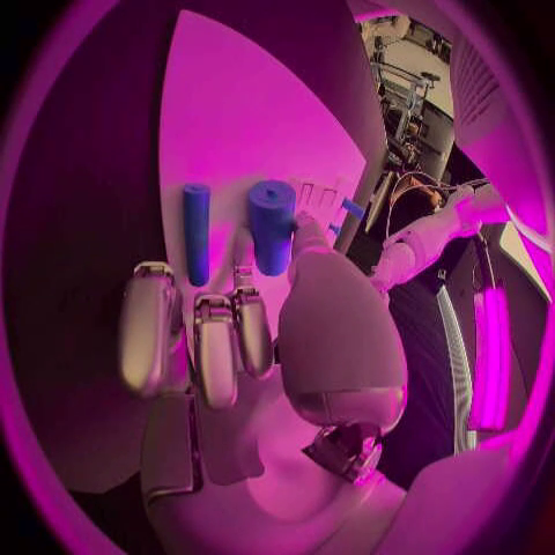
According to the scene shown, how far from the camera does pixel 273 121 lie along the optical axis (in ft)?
0.290

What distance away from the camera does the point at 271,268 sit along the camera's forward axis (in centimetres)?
13.1

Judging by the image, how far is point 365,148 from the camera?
257mm

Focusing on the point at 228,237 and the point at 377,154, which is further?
the point at 377,154

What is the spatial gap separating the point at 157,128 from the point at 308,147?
0.415 feet

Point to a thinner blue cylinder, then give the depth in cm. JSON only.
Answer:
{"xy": [197, 230], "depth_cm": 7.3}

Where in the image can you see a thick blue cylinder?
(273, 226)

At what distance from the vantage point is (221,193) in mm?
90

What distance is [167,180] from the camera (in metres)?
0.061

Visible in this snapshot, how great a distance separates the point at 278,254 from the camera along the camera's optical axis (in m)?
0.122

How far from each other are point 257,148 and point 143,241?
0.276ft

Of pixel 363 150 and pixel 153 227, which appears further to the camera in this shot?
pixel 363 150

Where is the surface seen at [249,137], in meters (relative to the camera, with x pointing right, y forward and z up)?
(-0.016, 0.083, 0.071)

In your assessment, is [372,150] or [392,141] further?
[392,141]

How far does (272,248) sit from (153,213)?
0.082m

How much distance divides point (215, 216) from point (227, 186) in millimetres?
17

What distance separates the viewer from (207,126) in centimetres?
6.2

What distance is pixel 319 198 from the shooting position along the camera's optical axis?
0.522ft

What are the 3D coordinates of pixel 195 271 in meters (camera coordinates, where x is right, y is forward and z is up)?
(-0.046, 0.085, 0.002)
